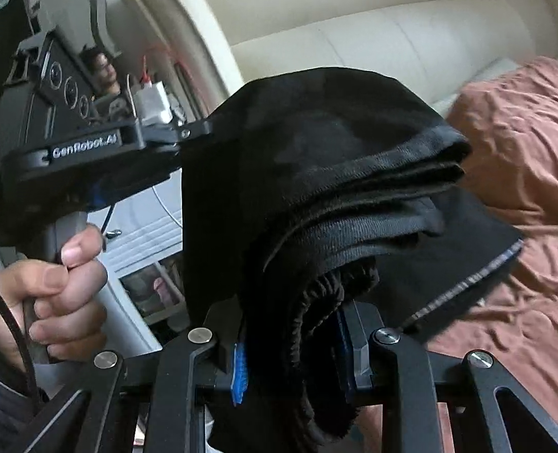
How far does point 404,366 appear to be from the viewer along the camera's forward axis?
7.1 centimetres

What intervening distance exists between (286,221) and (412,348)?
0.164 feet

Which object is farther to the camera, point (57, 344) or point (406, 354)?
point (57, 344)

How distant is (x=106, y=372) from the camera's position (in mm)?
73

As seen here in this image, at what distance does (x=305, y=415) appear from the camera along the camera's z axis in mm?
96

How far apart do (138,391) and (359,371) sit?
0.059 m

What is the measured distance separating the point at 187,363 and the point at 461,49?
3.301 ft

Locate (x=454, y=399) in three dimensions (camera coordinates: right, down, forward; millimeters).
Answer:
(46, 48, 68)

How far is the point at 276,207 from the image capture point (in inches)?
3.59

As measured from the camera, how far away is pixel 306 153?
10.0cm

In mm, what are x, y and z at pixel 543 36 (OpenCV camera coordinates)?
(1091, -763, 815)

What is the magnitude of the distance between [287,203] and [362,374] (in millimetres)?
51

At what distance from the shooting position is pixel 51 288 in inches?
5.46

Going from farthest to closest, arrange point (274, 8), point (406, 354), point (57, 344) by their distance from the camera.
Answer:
point (274, 8) → point (57, 344) → point (406, 354)

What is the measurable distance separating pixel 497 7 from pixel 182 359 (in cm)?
127.7

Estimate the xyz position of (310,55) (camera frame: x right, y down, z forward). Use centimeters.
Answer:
(6.6, -36.9, 62.8)

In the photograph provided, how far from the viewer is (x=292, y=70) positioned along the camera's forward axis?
0.628 meters

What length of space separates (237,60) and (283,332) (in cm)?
62.9

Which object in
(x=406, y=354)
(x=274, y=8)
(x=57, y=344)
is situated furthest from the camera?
(x=274, y=8)

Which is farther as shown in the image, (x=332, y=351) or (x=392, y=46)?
(x=392, y=46)

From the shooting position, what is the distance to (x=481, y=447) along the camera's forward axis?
0.047 metres

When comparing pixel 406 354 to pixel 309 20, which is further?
pixel 309 20

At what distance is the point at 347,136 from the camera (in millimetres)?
102
